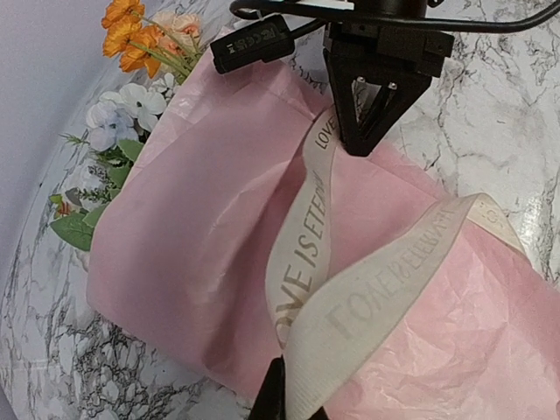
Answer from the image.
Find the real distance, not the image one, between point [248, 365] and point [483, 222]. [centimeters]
They're about 17.8 cm apart.
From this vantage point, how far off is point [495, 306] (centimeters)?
14.8 cm, roughly.
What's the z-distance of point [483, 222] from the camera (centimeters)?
Approximately 16.3 cm.
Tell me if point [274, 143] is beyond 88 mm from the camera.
yes
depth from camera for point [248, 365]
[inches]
It's roughly 6.8 in from the lens.
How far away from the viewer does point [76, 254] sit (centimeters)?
The camera is 30.5 cm from point [76, 254].
